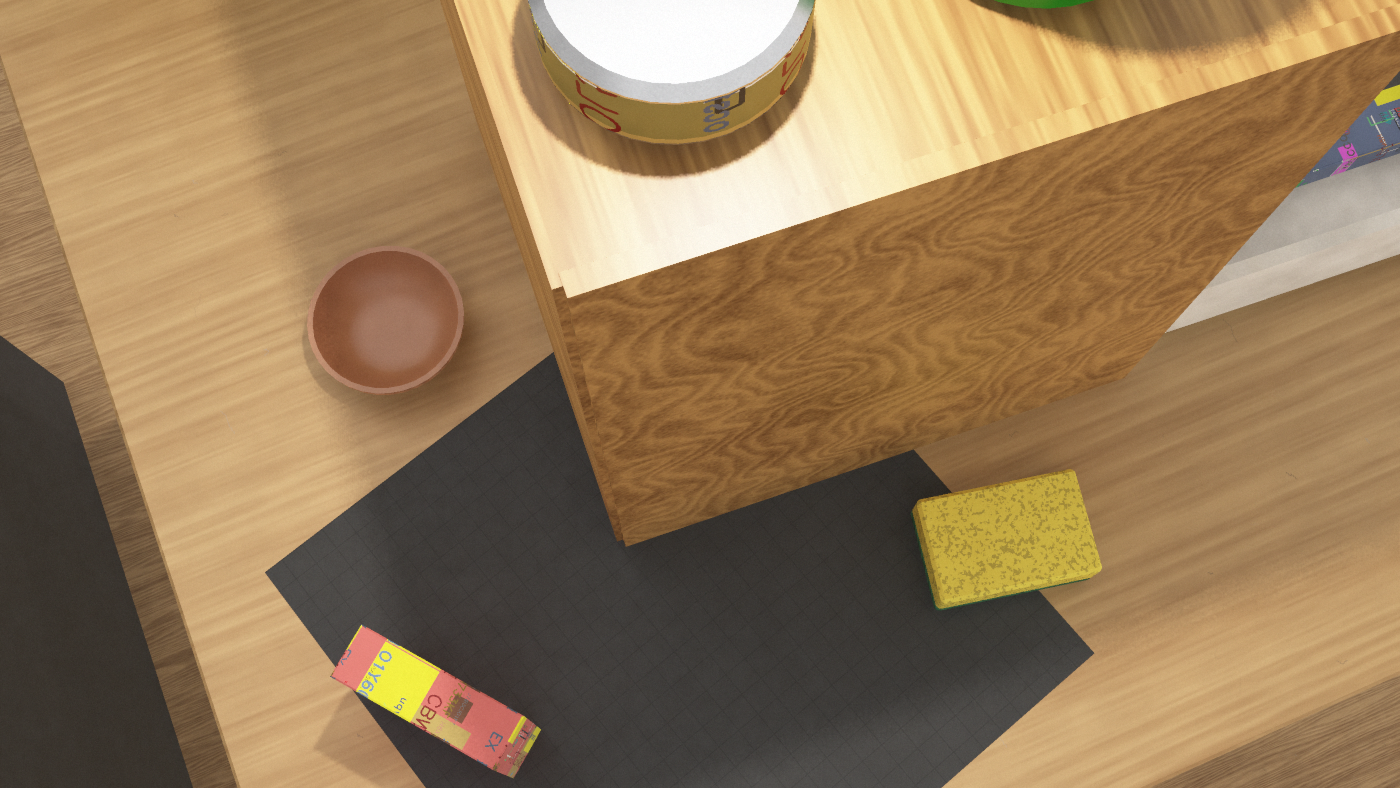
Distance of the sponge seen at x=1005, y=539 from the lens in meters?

0.794

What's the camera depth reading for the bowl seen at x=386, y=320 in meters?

0.852

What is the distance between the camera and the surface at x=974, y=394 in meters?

0.758

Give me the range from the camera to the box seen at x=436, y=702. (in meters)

0.715

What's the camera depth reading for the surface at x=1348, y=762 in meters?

1.531

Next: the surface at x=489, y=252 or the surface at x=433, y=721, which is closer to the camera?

surface at x=433, y=721

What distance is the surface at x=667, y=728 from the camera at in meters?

0.793

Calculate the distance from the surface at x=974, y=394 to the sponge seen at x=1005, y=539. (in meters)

0.085

